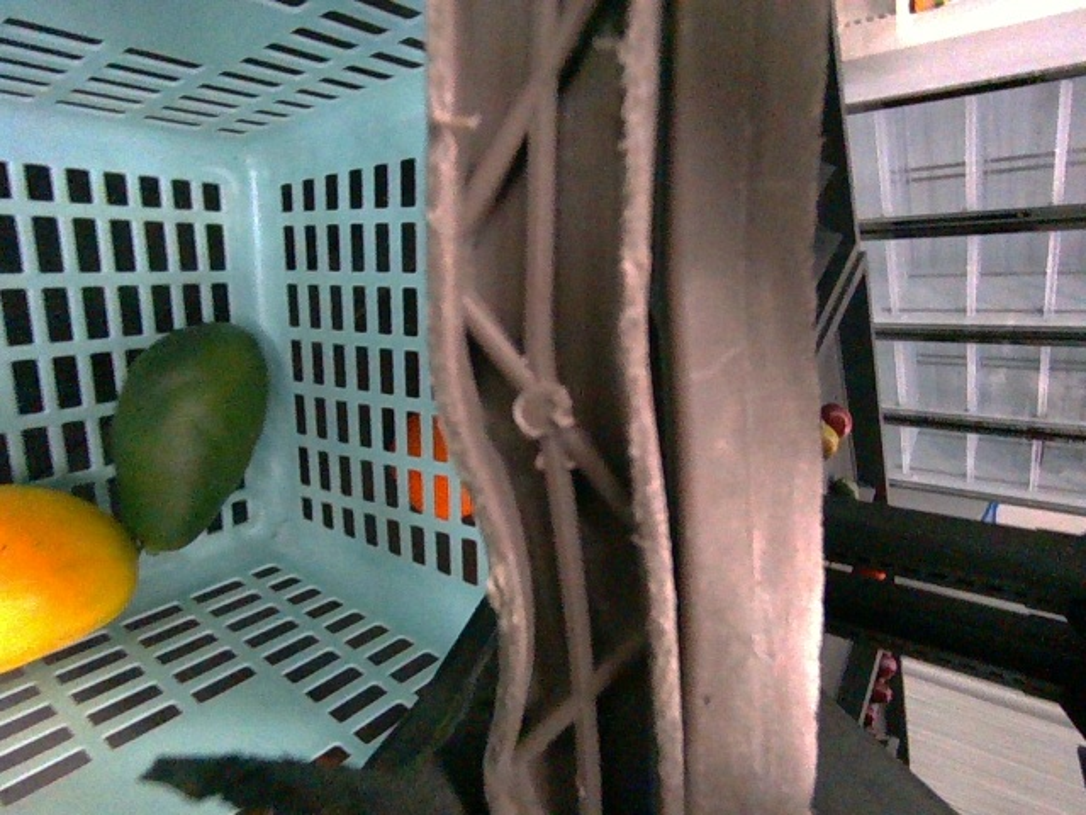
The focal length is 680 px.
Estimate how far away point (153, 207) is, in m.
0.290
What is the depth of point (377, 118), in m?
0.274
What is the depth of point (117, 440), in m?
0.274
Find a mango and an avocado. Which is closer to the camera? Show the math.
Mango: at (51, 569), depth ≈ 23.6 cm
Avocado: at (184, 433), depth ≈ 27.5 cm
Depths: 23.6 < 27.5
Answer: mango
